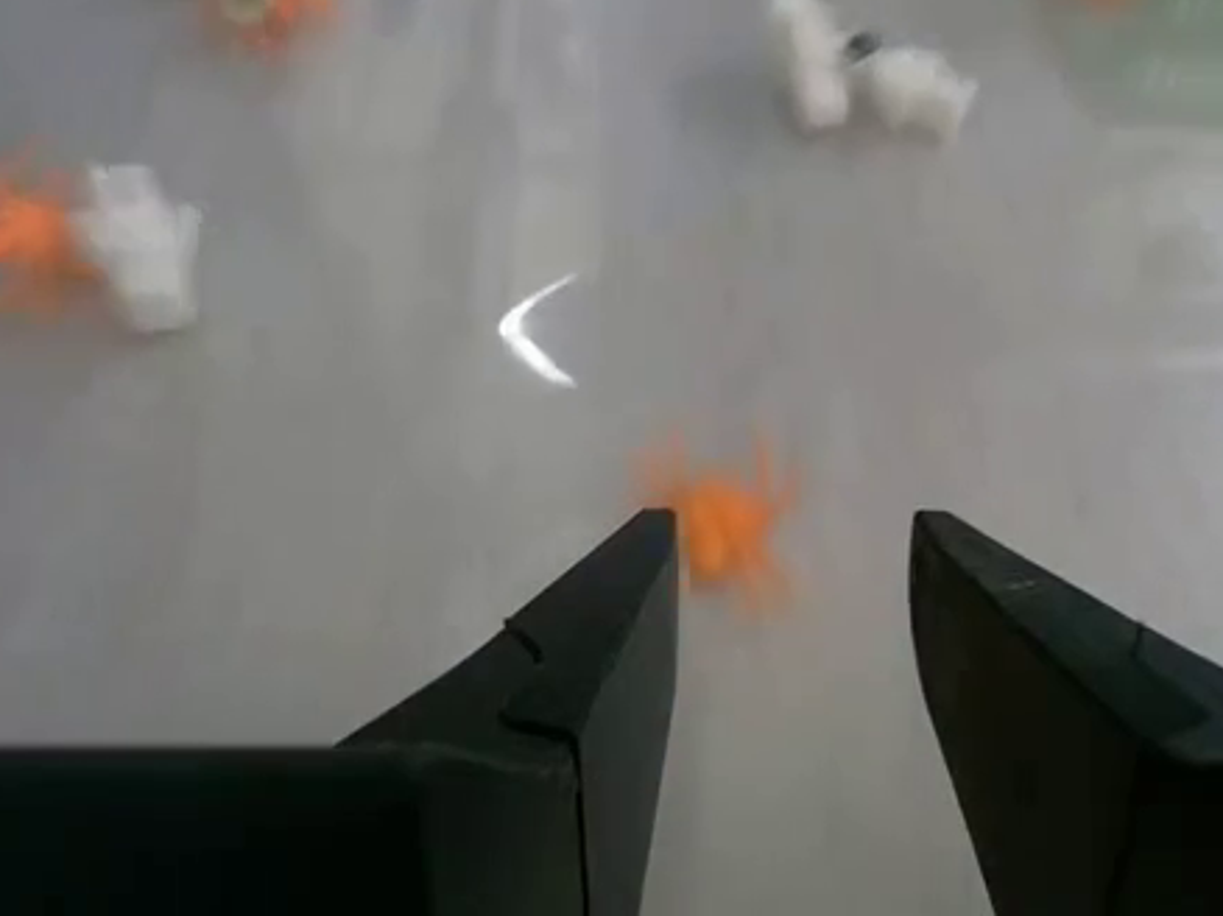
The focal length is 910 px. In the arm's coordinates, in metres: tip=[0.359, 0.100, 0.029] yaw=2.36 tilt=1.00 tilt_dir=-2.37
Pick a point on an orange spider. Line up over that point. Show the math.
Orange spider: at (727, 526)
Spot straight below the gripper: (791, 667)
Offset right in the image ~ -0.011 m
Offset up in the image ~ 0.023 m
Image right, in the arm's axes = (cos(yaw), sin(yaw)) = (cos(2.36), sin(2.36)) = (-0.710, 0.704)
Image up, in the arm's axes = (-sin(yaw), cos(yaw)) = (-0.704, -0.710)
Move = offset right * image right + offset up * image up = -0.011 * (-0.710, 0.704) + 0.023 * (-0.704, -0.710) = (-0.008, -0.024) m
Goal = tip + move = (0.359, 0.100) + (-0.008, -0.024) = (0.351, 0.076) m
Length of the move = sqrt((-0.008)**2 + (-0.024)**2) = 0.025 m
Lined up before the move (within 0.02 m)? 0.025 >= 0.02, so no
